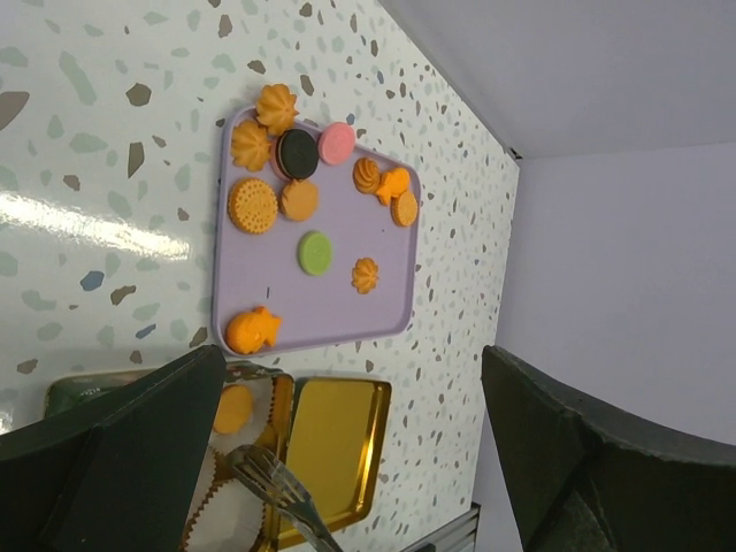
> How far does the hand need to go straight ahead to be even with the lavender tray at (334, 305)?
9.1 inches
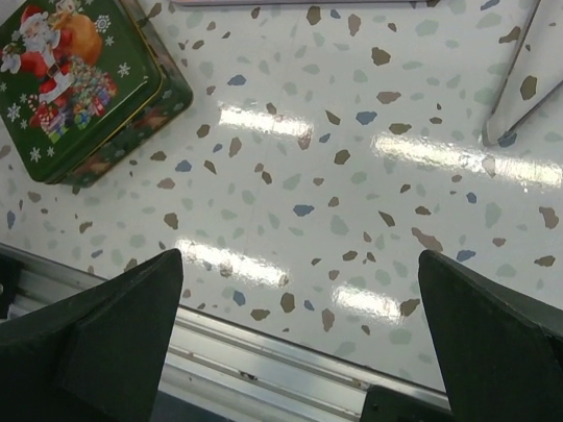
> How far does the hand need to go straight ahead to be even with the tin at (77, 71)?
10.2 inches
